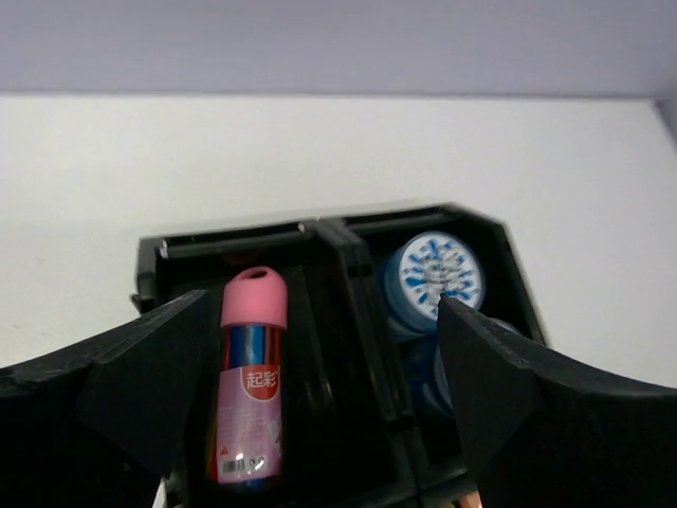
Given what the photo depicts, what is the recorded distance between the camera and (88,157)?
0.997 feet

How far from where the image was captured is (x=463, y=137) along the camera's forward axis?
1.412 ft

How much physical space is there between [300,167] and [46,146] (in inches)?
7.43

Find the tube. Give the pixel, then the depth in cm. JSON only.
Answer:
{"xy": [253, 386], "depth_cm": 24.3}

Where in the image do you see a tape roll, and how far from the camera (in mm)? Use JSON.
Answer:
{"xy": [434, 273], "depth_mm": 274}

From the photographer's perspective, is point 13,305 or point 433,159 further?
point 433,159

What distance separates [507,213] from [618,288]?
5.64 inches

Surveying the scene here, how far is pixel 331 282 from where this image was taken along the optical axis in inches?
10.61

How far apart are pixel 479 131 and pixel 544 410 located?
0.418m

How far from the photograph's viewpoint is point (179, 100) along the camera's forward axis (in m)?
0.342

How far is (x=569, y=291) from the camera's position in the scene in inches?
15.87

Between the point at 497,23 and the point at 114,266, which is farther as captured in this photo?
the point at 497,23

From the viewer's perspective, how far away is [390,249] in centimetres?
32.7

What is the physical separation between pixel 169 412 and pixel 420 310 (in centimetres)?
17.8

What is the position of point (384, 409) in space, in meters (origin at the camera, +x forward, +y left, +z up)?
(0.228, -0.025, -0.083)

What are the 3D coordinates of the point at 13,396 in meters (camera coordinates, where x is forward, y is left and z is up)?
(0.060, 0.048, -0.020)

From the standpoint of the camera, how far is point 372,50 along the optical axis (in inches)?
13.76

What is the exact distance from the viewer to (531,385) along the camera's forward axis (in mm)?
76

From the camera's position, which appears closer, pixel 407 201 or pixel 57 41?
pixel 57 41
